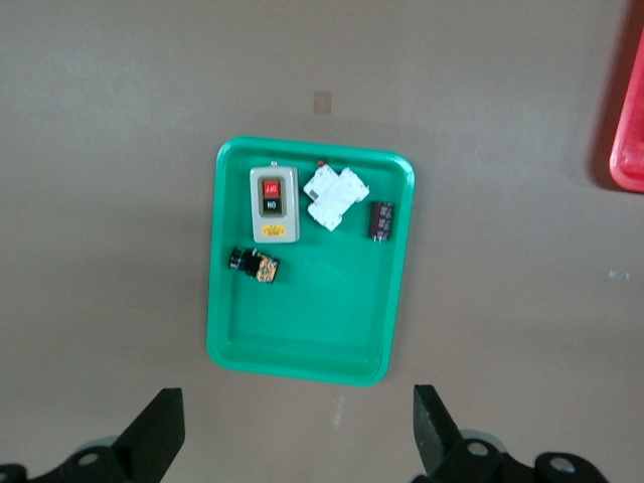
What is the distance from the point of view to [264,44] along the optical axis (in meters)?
0.507

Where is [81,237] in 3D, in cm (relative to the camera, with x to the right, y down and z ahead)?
(-36.2, -1.2, 57.4)

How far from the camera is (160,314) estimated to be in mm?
589

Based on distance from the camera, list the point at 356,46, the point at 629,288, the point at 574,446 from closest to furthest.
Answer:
the point at 356,46
the point at 629,288
the point at 574,446

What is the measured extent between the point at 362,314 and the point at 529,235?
0.838ft

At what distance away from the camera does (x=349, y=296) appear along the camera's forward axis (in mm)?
565

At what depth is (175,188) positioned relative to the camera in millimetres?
550

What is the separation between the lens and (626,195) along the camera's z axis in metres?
0.514

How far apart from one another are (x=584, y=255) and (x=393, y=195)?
0.275 m

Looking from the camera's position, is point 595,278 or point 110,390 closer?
point 595,278

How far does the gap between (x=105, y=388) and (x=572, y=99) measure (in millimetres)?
799

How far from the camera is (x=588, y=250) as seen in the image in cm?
53.1

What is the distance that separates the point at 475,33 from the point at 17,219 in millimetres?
692

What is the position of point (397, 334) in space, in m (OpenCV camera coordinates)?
(0.107, 0.130, 0.571)

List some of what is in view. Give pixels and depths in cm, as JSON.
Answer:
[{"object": "green tray", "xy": [302, 332], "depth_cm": 58.0}]

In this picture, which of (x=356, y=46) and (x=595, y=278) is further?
(x=595, y=278)

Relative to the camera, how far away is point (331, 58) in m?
0.505

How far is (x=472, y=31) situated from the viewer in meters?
0.488
